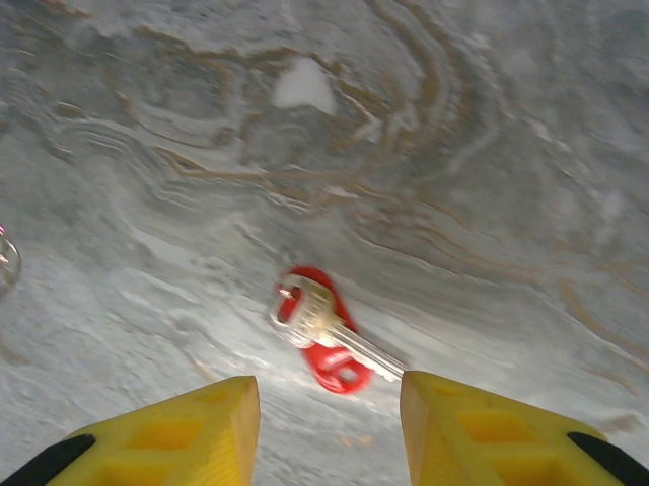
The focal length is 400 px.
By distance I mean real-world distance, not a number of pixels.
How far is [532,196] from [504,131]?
0.023 meters

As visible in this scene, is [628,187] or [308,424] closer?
[628,187]

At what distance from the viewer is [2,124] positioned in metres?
0.158

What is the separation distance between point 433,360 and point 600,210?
71 mm

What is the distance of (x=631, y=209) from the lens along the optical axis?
120mm

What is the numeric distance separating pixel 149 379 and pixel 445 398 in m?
0.127

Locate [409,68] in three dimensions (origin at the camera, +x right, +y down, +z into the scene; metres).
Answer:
(0.027, -0.057, 0.127)

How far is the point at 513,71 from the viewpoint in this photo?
0.122 m

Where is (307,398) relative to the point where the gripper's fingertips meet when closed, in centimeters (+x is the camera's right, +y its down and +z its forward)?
(-0.8, 2.2, 5.3)

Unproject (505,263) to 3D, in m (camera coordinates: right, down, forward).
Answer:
(0.058, 0.007, 0.128)

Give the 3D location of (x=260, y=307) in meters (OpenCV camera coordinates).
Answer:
(-0.024, 0.023, 0.146)

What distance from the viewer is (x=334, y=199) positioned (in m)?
0.136

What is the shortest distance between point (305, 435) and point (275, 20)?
149 mm

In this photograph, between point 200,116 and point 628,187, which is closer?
point 628,187

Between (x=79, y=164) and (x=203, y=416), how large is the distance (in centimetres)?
12.7

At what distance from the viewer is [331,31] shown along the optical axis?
130 millimetres

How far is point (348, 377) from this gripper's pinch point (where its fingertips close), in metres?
0.050

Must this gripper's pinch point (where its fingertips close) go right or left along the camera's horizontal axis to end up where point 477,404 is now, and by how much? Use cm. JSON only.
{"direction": "right", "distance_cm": 2.7}

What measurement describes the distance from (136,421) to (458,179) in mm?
110

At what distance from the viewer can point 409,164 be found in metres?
0.130

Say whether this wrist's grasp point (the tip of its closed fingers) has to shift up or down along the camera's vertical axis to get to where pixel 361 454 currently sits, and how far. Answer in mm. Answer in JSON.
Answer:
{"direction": "down", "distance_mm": 42}

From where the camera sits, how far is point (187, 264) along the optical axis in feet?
0.490

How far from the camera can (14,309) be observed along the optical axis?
16.7cm

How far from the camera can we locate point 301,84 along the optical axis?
0.440ft
